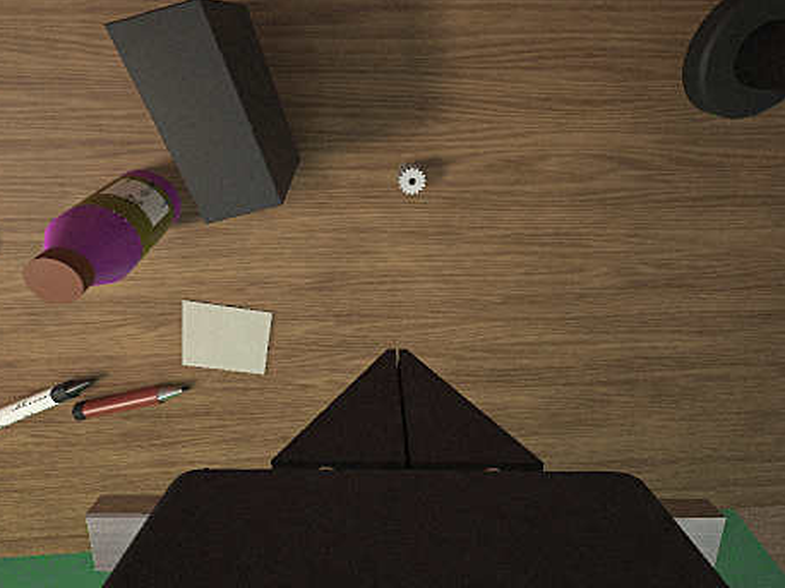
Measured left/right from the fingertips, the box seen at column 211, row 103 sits 0.094 m left.
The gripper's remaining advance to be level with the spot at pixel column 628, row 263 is 0.236 m.
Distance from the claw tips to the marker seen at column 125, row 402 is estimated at 0.383 m.
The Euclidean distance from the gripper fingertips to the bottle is 0.202 m.
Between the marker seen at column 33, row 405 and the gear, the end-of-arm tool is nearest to the gear.
